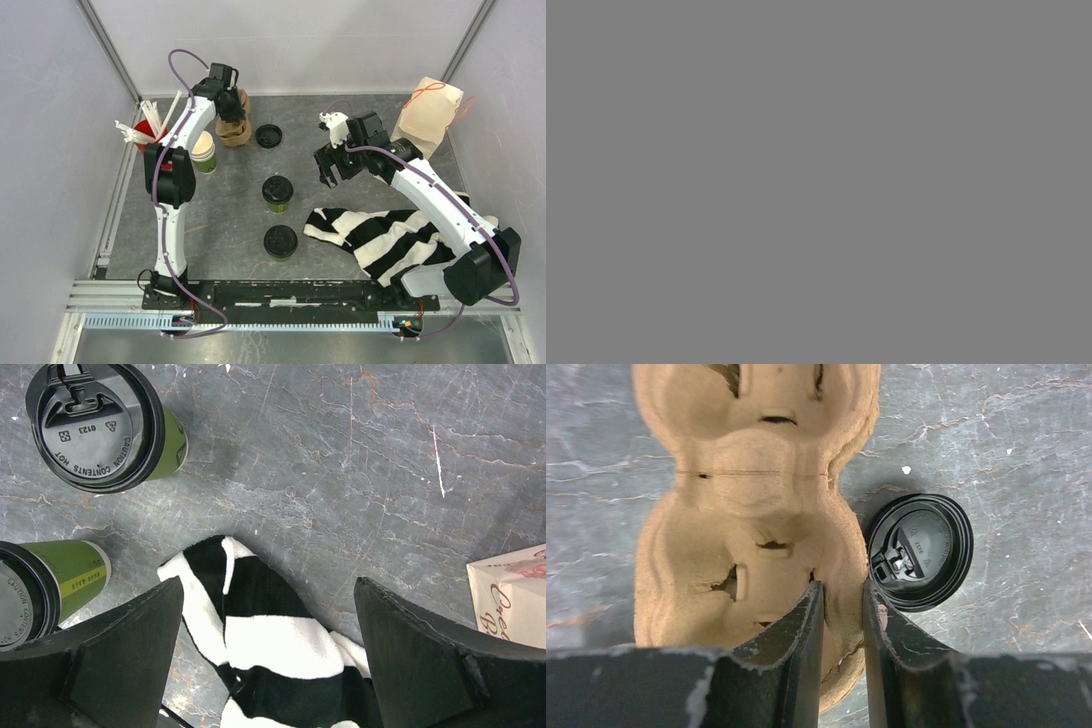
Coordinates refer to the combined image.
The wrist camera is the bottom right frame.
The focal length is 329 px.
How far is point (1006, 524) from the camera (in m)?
0.302
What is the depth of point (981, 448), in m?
0.274
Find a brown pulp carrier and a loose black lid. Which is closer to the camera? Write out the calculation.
Brown pulp carrier: at (750, 478), depth ≈ 13.8 cm
Loose black lid: at (921, 551), depth ≈ 26.3 cm
Depths: 13.8 < 26.3
Closer: brown pulp carrier
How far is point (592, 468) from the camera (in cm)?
20.3
